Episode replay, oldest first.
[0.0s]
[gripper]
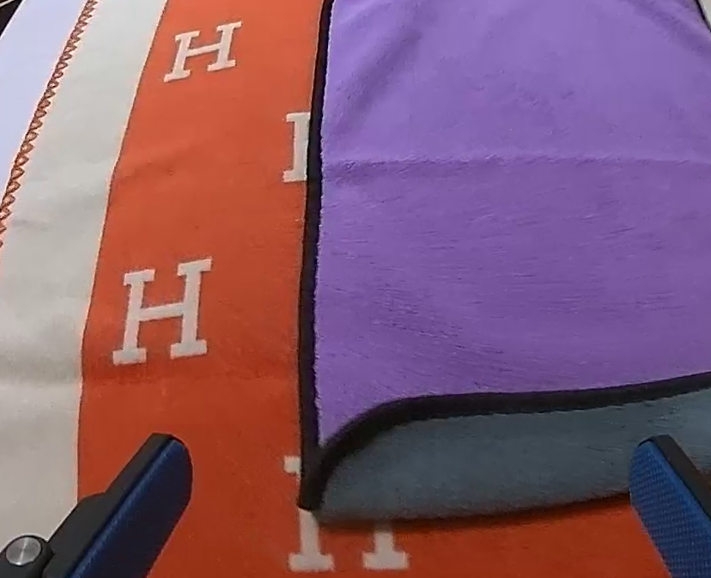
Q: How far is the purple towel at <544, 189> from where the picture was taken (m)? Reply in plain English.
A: I'd say 0.239 m.
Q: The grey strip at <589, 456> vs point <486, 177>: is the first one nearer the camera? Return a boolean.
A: True
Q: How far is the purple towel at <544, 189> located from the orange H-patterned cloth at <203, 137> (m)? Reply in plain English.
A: Close to 0.179 m.
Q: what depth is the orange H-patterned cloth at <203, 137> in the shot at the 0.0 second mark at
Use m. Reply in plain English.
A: Its depth is about 0.270 m.
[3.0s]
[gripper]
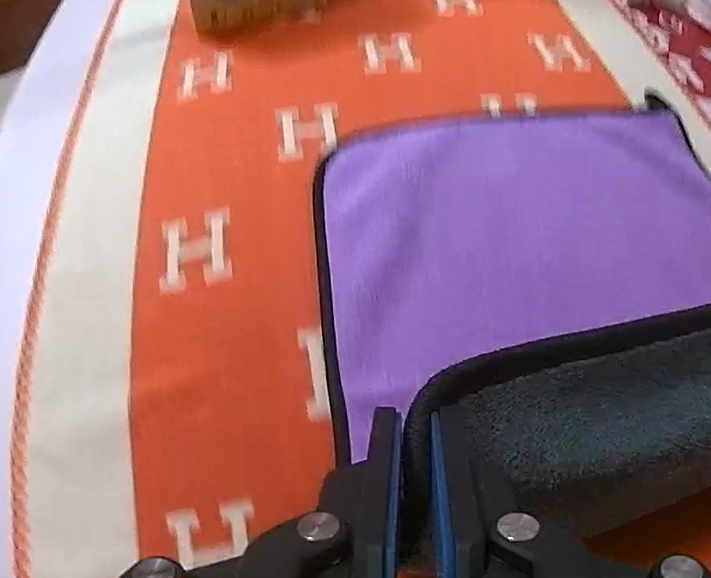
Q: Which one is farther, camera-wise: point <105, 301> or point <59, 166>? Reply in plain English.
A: It would be point <59, 166>.
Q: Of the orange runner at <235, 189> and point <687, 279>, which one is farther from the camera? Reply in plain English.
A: The orange runner at <235, 189> is the farther one.
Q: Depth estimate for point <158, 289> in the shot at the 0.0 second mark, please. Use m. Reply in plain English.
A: About 0.234 m from the camera.
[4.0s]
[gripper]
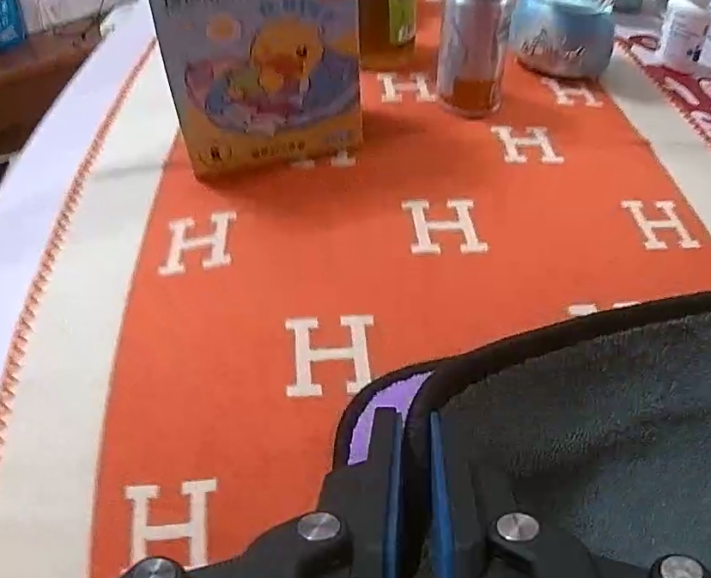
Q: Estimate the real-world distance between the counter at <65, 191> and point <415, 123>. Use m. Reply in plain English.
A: They're about 0.278 m apart.
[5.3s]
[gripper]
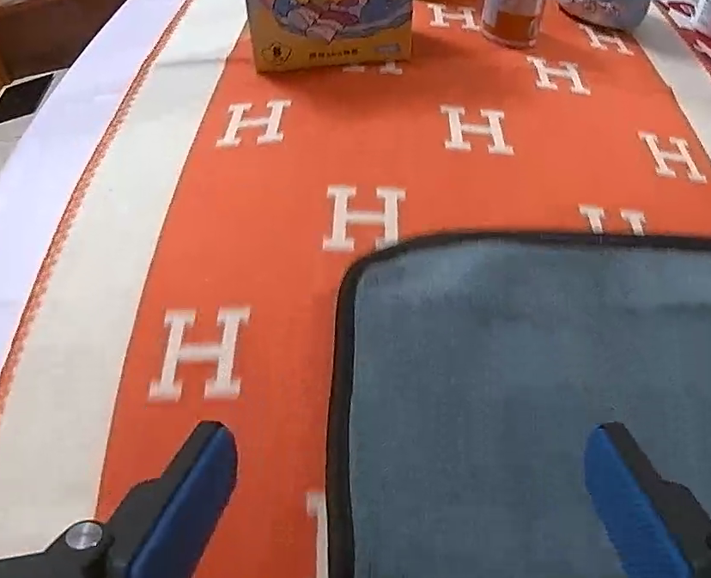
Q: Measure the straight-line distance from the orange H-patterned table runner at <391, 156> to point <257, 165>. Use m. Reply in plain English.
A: approx 0.084 m
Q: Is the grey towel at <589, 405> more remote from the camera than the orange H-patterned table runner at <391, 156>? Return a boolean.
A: False
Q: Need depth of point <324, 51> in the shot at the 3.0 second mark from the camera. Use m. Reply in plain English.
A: Around 0.404 m.
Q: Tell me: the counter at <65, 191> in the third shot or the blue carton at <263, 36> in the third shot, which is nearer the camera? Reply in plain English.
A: It's the blue carton.
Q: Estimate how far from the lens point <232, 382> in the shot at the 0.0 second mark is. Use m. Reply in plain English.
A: It's 0.215 m away.
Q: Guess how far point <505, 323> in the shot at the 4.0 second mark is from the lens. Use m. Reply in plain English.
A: The camera is 0.266 m from point <505, 323> in the shot at the 4.0 second mark.
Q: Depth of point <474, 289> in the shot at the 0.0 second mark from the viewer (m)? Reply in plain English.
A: 0.220 m.
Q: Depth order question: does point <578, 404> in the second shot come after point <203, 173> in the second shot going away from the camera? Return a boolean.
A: False
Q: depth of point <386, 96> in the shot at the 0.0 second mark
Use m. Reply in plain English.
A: It's 0.266 m away.
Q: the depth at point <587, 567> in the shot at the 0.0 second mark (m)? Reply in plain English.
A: I'd estimate 0.174 m.
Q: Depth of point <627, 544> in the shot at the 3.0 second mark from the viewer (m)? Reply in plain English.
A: It's roughly 0.212 m from the lens.
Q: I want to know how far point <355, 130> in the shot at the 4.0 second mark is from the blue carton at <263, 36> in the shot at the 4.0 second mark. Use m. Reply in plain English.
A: roughly 0.098 m
